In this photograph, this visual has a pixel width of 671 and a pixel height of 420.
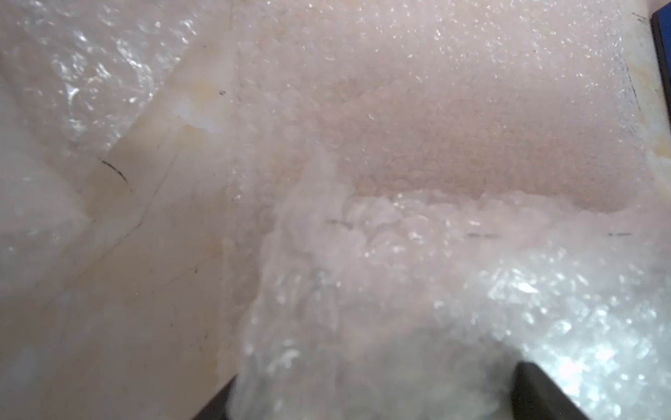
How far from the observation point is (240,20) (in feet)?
0.569

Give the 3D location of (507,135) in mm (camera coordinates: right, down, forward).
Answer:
(112, -45, 206)

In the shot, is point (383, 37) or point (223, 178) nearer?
point (223, 178)

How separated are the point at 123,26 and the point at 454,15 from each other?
18.8cm

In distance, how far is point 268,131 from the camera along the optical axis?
0.542ft

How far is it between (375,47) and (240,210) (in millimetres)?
114

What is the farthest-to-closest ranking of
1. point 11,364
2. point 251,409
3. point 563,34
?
point 563,34 → point 11,364 → point 251,409

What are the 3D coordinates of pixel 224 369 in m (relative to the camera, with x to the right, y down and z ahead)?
(-0.041, 0.057, 0.142)

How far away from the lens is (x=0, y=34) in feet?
0.362

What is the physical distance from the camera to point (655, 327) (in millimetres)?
107

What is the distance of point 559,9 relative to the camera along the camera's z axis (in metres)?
0.253

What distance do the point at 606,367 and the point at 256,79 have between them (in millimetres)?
178

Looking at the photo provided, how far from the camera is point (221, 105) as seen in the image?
162 mm

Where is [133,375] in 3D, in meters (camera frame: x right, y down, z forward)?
(-0.069, 0.054, 0.136)

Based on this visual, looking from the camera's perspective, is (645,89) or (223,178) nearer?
(223,178)

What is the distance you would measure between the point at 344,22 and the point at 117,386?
0.184 m

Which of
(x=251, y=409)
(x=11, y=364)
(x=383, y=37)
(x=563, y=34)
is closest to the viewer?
(x=251, y=409)

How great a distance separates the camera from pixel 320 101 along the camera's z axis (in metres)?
0.176

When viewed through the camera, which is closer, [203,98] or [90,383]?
[90,383]

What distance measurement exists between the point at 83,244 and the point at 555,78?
0.291 meters

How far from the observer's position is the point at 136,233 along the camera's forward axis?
14.4 cm

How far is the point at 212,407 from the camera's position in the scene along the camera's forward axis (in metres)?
0.085
